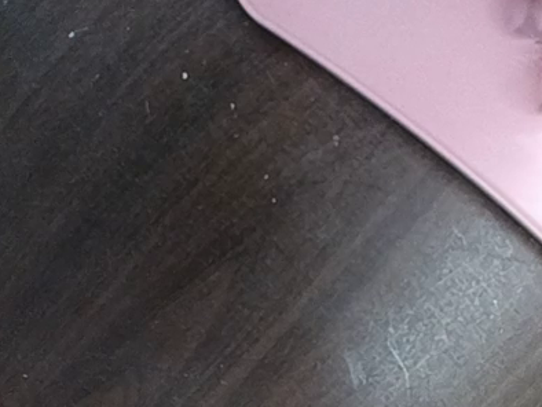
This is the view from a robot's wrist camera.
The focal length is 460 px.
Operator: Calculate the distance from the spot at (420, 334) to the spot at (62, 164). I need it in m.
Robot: 0.193 m
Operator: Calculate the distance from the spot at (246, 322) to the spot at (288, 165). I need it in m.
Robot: 0.075 m
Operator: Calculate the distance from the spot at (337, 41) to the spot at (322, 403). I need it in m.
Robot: 0.174 m
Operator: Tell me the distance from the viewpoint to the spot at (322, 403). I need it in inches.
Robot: 8.3 in
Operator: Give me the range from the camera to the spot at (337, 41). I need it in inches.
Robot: 8.1 in
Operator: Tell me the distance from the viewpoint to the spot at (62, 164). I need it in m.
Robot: 0.208 m
